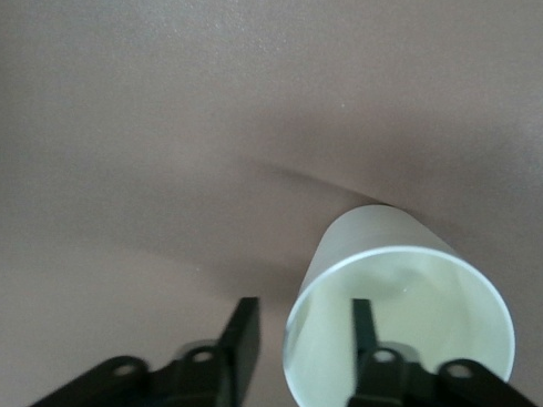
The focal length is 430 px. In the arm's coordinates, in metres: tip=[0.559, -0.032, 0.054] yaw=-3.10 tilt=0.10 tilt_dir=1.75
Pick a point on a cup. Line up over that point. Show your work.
Cup: at (436, 308)
Spot straight below the gripper: (303, 338)
Gap right in the picture ≈ 0.059 m
Gap up in the picture ≈ -0.006 m, after correcting for the viewing angle (in raw pixels, the point is above the landing spot)
Picture right, in the arm's axes = (cos(yaw), sin(yaw)) = (cos(-3.10), sin(-3.10)) = (-0.999, -0.042)
Picture up, in the arm's axes = (-sin(yaw), cos(yaw)) = (0.042, -0.999)
Move = gap right × picture right + gap up × picture up = 0.059 × (-0.999, -0.042) + (-0.006) × (0.042, -0.999) = (-0.059, 0.004) m
Goal = tip + move = (0.559, -0.032) + (-0.059, 0.004) = (0.500, -0.028) m
Distance to move = √((-0.059)² + 0.004²) = 0.059 m
Already lined up (within 0.02 m)? 0.059 ≥ 0.02, so no
